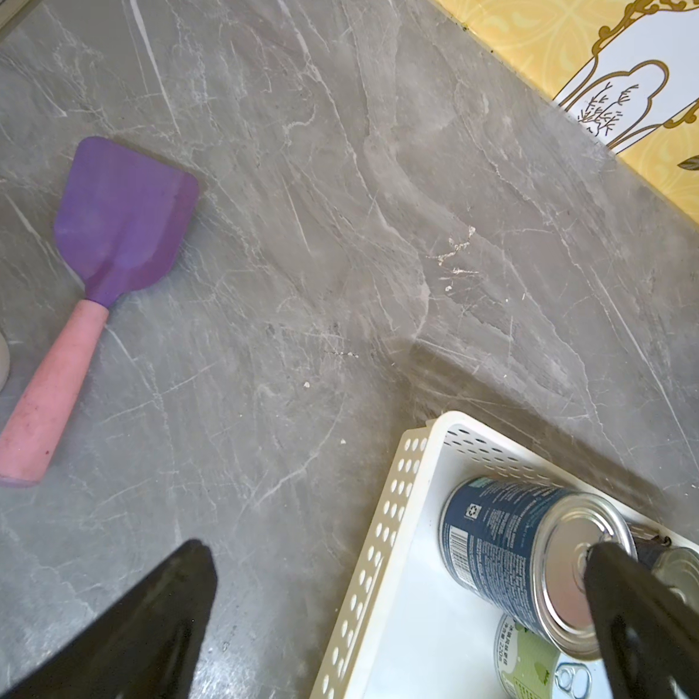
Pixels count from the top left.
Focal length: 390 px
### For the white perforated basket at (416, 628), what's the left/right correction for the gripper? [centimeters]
Something like 1.7 centimeters to the right.

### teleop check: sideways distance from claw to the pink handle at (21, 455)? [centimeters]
Roughly 19.5 centimeters to the left.

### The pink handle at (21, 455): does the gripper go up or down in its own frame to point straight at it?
The gripper should go down.

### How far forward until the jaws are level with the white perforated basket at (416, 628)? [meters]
0.112 meters.

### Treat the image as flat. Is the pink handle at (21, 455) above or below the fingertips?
In the image, the pink handle at (21, 455) is above the fingertips.

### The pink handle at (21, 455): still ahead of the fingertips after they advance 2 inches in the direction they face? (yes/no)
yes

